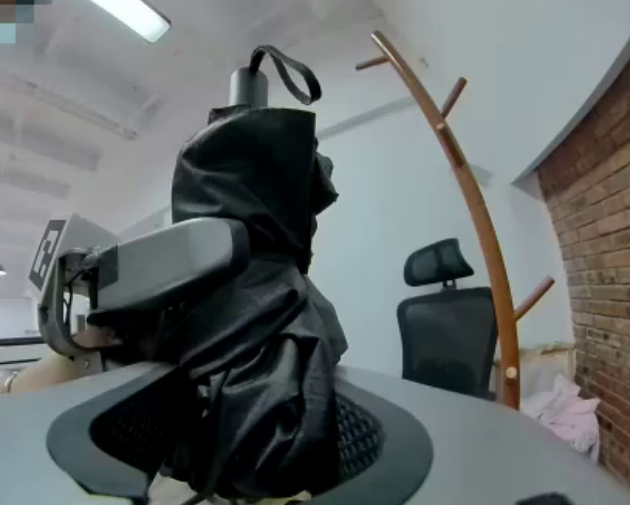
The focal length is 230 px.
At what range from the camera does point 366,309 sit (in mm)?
1280

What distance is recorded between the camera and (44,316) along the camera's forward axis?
83mm

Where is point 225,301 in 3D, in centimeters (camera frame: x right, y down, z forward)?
(-3.6, 2.0, 8.9)

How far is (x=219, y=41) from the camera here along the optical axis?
1.48 meters

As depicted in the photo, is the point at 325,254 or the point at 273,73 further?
the point at 273,73

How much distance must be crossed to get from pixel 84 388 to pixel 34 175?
4.15 meters

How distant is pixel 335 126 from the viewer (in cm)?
144.2

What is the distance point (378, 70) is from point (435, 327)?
1.60m

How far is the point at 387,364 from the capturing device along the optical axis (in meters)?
1.21

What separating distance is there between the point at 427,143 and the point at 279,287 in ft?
5.02

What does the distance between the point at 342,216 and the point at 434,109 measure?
0.96 metres

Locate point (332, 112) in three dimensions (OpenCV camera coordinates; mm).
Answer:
(154, -931, 1456)

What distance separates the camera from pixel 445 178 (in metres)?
1.25

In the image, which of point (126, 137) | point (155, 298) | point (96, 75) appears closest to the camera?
point (155, 298)

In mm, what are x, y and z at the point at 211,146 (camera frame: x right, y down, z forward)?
(-45, -49, 92)

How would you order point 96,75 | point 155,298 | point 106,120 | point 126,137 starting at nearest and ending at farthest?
point 155,298 < point 96,75 < point 106,120 < point 126,137

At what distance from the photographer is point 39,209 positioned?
201.6 cm

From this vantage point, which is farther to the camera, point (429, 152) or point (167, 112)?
point (167, 112)

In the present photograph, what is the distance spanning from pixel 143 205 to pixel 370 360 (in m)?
2.42

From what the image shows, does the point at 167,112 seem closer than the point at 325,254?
No

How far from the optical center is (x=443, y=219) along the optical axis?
4.054ft

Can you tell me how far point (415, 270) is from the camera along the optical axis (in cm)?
115.1

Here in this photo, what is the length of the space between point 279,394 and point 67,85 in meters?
3.02
